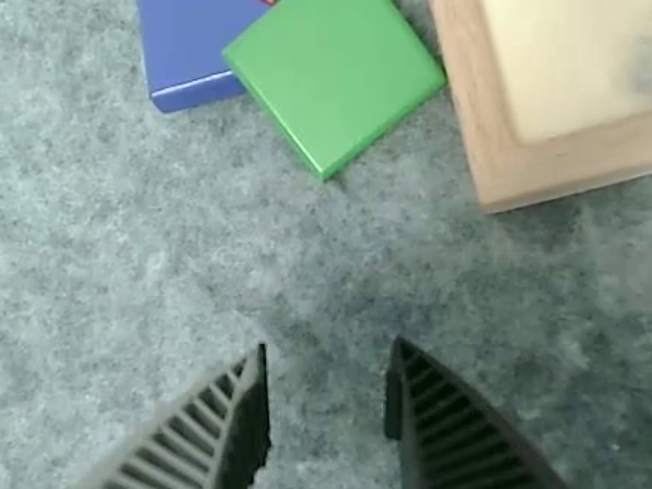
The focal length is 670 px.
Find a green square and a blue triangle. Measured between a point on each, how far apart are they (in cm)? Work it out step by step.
Green square: at (332, 60), depth ≈ 14.3 cm
Blue triangle: at (193, 14), depth ≈ 16.0 cm
Gap in the image plane ≈ 3.7 cm
Depth gap = 16.0 - 14.3 = 1.7 cm
Straight-line distance = √(gap in the image plane² + depth gap²) = √(3.7² + 1.7²) = 4.1 cm
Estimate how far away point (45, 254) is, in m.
0.17
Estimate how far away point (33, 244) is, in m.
0.17
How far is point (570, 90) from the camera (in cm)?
13.9
